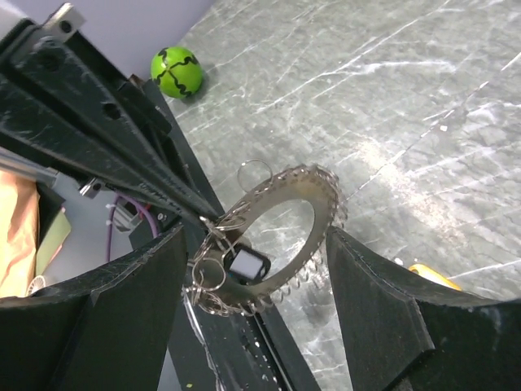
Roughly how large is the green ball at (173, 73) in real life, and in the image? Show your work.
Actual span: about 7.6 cm
Opposite edges: (157, 85), (196, 59)
Span in pixels = sqrt((196 - 157)^2 + (85 - 59)^2) = 47 px
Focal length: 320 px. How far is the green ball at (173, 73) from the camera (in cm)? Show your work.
Depth = focal length * actual span / span in pixels = 320 * 7.6 / 47 = 51.7 cm
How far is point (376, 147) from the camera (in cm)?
35.3
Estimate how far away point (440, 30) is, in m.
0.359
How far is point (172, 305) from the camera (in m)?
0.125
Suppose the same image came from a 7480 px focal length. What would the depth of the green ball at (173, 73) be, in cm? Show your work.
Depth = focal length * actual span / span in pixels = 7480 * 7.6 / 47 = 1209.5 cm
